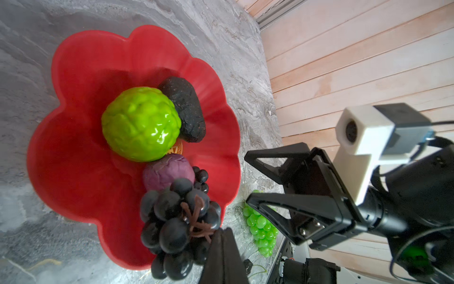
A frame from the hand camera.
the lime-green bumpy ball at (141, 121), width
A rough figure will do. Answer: roughly 0.07 m
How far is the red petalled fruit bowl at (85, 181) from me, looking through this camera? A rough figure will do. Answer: roughly 0.14 m
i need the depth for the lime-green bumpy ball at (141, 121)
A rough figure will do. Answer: roughly 0.14 m
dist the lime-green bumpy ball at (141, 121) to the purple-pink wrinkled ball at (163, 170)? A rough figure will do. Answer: roughly 0.06 m
